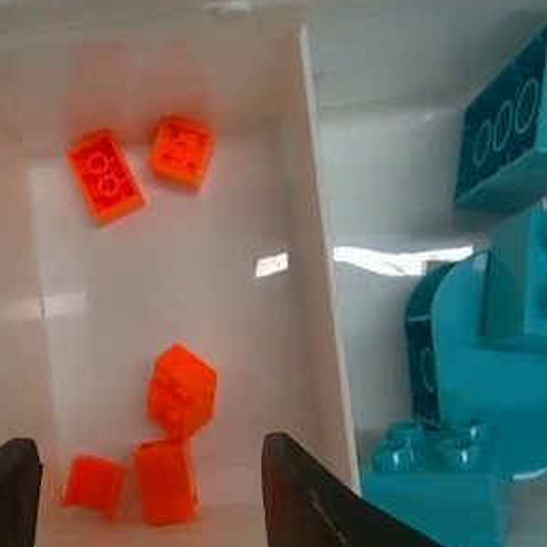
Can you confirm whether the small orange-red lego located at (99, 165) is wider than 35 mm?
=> Nope
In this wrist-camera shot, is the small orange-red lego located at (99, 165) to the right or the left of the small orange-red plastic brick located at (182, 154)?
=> Left
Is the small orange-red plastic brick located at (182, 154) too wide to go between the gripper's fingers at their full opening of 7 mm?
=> Yep
